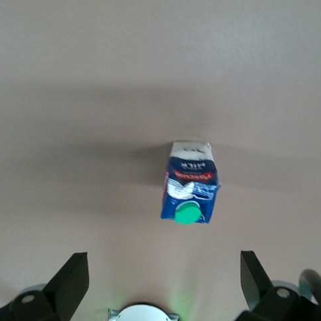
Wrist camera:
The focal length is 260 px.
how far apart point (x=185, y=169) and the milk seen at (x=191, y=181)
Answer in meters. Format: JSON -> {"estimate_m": 0.041}
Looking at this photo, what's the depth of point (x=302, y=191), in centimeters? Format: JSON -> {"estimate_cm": 51.9}
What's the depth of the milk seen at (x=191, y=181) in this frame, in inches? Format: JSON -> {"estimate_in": 13.0}
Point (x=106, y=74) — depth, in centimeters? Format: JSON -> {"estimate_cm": 47.9}
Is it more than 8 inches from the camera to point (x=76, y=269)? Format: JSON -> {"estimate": false}
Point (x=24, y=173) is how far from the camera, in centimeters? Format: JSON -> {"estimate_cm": 56.8}
